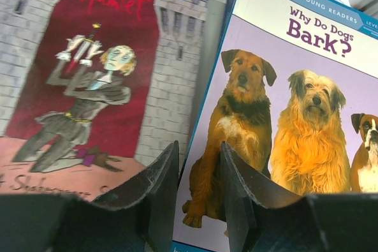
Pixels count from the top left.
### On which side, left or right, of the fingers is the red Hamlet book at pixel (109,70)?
left

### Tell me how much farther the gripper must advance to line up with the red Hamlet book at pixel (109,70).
approx. 4.4 cm

